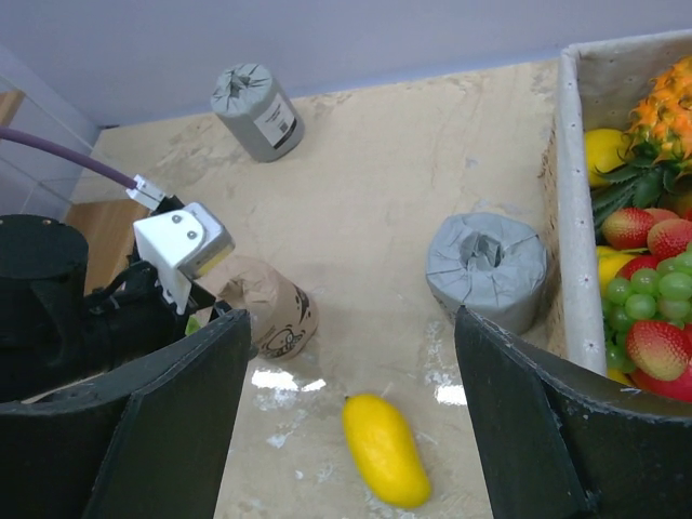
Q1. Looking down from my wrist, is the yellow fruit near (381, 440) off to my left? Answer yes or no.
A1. no

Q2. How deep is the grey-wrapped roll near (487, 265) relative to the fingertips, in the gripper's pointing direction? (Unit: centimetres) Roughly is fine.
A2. about 18 centimetres

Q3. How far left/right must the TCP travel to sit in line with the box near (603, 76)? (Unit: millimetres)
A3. right 239 millimetres

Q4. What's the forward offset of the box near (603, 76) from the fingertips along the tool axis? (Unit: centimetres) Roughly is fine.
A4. about 31 centimetres

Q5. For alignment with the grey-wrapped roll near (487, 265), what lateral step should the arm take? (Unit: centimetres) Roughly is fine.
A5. right 13 centimetres

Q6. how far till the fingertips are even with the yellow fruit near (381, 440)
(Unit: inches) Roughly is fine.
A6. about 2 inches

